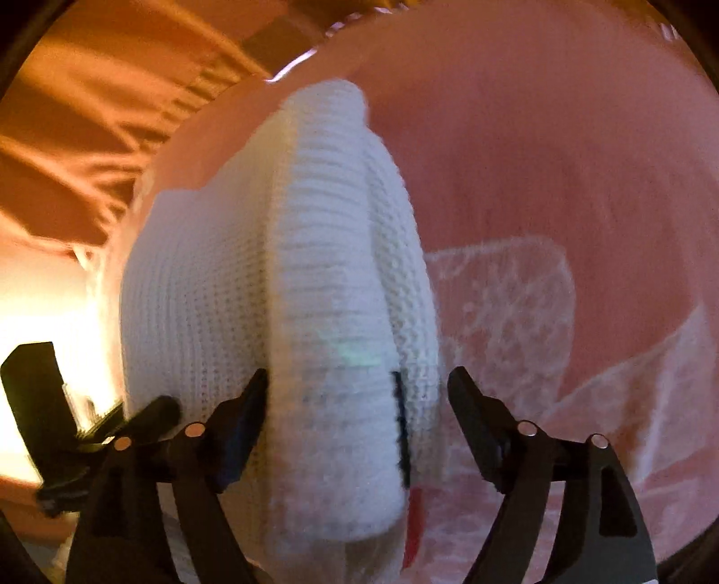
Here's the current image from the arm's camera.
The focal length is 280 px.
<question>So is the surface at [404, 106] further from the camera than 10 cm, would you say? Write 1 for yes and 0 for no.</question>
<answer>1</answer>
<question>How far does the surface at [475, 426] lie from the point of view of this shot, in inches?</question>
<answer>3.0</answer>
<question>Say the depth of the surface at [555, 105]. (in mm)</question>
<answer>113</answer>
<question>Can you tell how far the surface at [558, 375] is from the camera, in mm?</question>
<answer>92</answer>
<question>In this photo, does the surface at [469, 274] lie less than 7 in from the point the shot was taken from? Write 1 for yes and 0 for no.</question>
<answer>1</answer>
